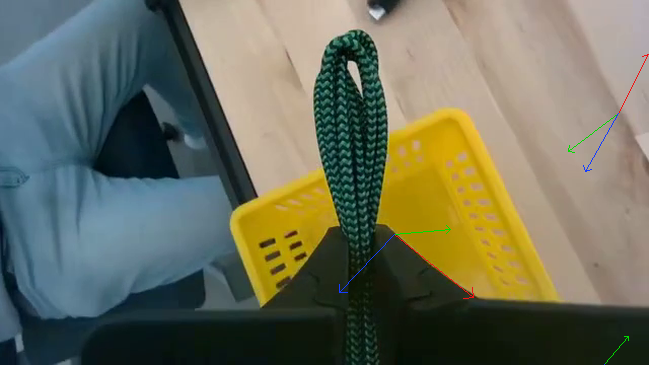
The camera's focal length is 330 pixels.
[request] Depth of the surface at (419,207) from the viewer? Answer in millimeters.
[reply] 184
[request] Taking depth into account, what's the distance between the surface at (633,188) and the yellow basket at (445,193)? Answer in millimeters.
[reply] 86
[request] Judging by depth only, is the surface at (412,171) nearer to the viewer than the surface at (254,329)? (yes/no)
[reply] no
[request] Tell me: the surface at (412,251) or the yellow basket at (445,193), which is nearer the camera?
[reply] surface at (412,251)
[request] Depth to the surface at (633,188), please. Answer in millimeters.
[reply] 158
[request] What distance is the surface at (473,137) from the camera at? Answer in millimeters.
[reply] 126
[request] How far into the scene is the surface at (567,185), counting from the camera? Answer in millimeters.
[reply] 166
